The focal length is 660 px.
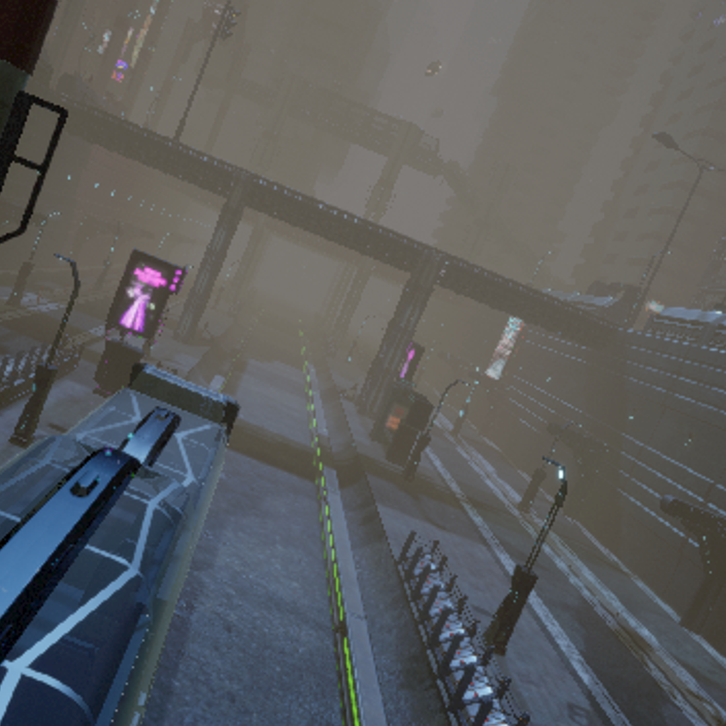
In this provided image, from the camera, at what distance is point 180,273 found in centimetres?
2553

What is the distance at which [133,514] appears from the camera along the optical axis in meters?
12.0

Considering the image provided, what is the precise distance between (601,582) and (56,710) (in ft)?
97.3

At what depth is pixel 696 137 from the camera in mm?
75376

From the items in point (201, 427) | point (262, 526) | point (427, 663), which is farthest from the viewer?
point (262, 526)

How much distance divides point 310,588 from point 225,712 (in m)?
6.99

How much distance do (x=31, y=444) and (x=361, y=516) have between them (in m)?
13.7

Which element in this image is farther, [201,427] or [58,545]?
[201,427]

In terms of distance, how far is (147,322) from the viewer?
84.7 feet

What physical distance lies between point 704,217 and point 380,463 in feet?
190

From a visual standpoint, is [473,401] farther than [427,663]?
Yes

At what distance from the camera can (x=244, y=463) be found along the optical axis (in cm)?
2924

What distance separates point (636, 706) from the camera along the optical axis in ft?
68.0

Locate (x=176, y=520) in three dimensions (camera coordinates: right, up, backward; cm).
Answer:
(-368, -301, -1260)

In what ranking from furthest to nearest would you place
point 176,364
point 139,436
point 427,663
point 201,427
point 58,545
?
point 176,364
point 427,663
point 201,427
point 139,436
point 58,545

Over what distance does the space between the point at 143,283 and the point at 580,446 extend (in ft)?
91.3

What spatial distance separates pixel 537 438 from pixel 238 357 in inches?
918

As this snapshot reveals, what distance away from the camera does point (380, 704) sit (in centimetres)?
1553

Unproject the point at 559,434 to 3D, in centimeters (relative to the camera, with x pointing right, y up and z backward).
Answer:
(1034, -369, -3775)

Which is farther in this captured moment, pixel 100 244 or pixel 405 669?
pixel 100 244

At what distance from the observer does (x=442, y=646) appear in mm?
18015

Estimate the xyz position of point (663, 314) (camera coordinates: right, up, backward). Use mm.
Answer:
(17823, 3147, -42568)

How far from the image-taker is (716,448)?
33.7 m
